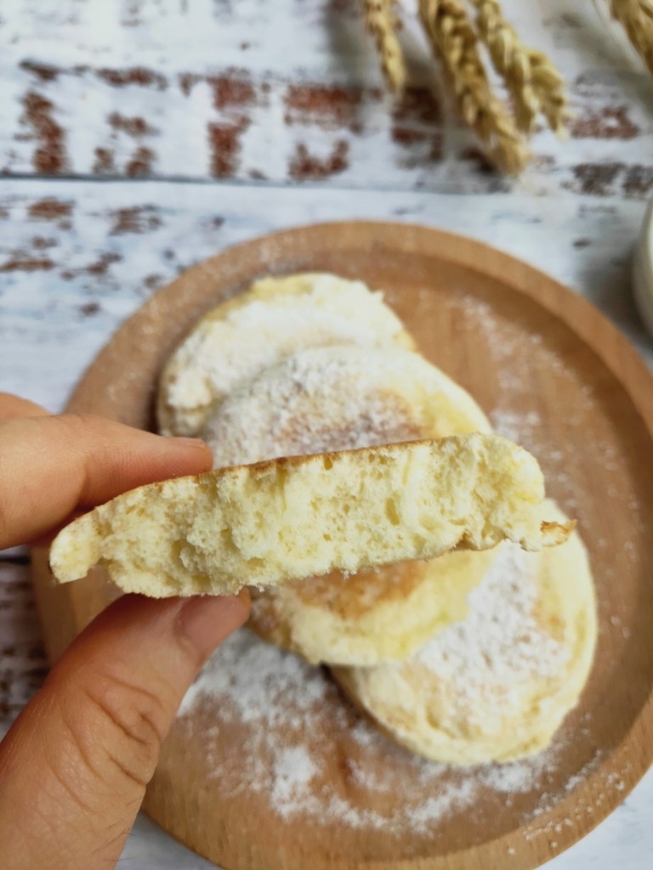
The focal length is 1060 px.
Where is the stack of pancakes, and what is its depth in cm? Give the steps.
Pixel: (408, 615)
Opposite edges: (241, 295), (534, 751)
Size in the image = √((534 − 241)² + (751 − 295)²) = 542 px
Actual size ≈ 13.5 cm
Depth = focal length × actual size ÷ size in the image = 1060 × 13.5 ÷ 542 = 26.4 cm
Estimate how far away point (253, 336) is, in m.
0.287
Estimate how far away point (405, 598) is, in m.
0.253
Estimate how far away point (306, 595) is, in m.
0.258
